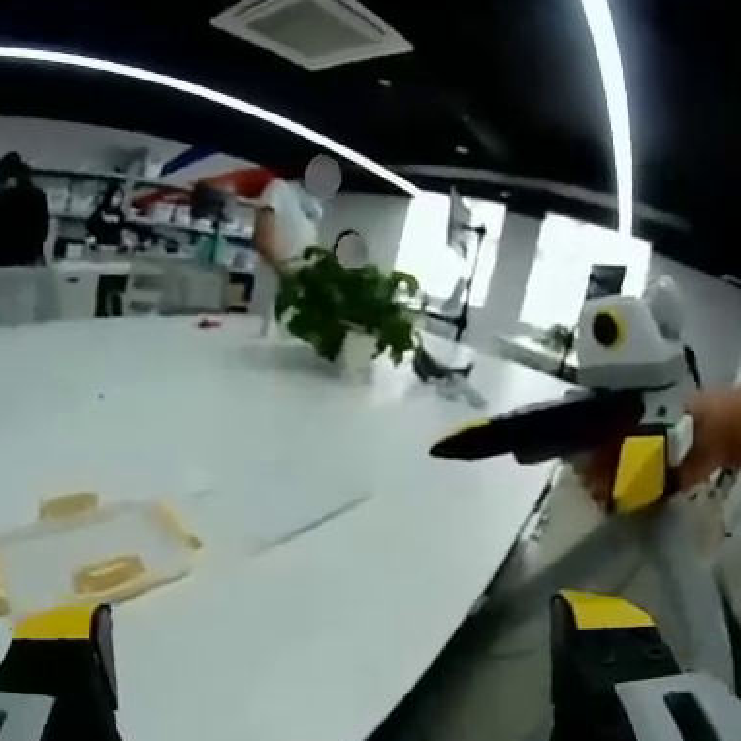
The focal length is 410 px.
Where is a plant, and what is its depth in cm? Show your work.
Location: (328, 297)
Edges: (279, 290), (411, 329)
Apparent size = √((411 − 279)² + (329 − 290)²) = 138 px
Real size ≈ 31.5 cm
Distance from the camera = focal length × real size / apparent size = 410 × 31.5 / 138 = 93.6 cm
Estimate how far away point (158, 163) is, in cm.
426.1
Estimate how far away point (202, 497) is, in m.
0.415
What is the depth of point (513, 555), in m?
0.435
